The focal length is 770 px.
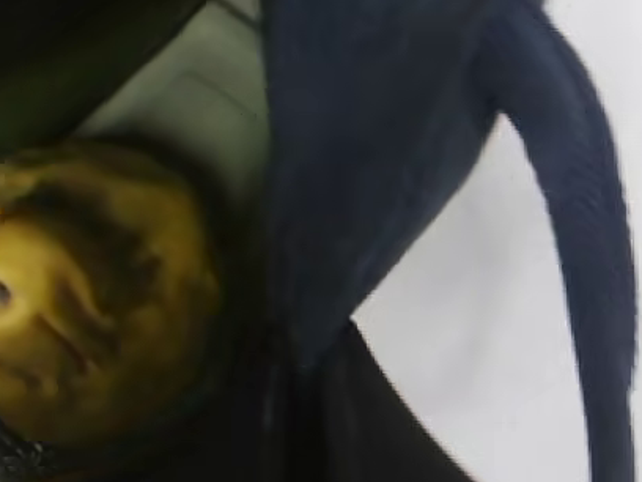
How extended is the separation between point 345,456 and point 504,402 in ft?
0.805

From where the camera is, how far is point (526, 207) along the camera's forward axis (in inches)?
12.60

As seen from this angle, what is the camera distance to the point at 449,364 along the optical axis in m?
0.310

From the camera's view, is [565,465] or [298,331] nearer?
[298,331]

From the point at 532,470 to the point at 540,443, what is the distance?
0.036 feet

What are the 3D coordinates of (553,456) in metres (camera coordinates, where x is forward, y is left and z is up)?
(0.316, -0.093, -0.086)

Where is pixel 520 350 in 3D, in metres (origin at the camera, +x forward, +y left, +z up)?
(0.316, -0.080, -0.044)

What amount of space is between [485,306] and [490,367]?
0.024 m

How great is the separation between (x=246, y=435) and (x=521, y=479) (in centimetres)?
25.5

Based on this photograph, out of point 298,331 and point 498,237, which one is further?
point 498,237

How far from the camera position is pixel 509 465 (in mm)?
312

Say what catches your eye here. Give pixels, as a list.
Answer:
- pear (71, 311)
- pale green lunch box (189, 100)

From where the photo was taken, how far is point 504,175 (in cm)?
31.8

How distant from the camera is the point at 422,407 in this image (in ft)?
1.007

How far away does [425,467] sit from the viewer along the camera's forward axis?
0.265ft

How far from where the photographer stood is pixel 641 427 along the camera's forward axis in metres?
0.323

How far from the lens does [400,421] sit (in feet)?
0.295
